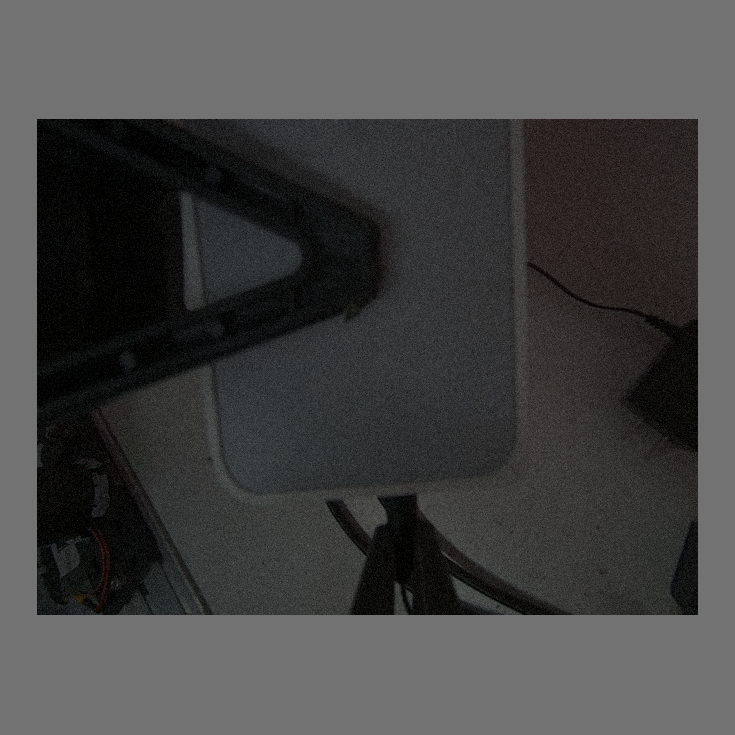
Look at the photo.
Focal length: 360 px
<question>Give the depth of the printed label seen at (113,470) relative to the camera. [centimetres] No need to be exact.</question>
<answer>approximately 38 cm</answer>
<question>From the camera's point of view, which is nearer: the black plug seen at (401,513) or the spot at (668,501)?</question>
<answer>the black plug seen at (401,513)</answer>
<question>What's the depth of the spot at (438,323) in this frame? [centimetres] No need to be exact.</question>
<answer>approximately 7 cm</answer>
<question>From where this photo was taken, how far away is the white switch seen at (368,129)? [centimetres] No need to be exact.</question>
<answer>approximately 7 cm</answer>
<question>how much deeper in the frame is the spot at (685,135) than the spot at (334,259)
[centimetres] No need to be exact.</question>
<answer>approximately 11 cm</answer>
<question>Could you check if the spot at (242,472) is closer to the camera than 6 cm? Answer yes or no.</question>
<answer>no</answer>
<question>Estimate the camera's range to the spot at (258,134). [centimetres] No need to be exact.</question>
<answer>approximately 7 cm</answer>
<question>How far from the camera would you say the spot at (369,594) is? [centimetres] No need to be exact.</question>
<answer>approximately 7 cm</answer>
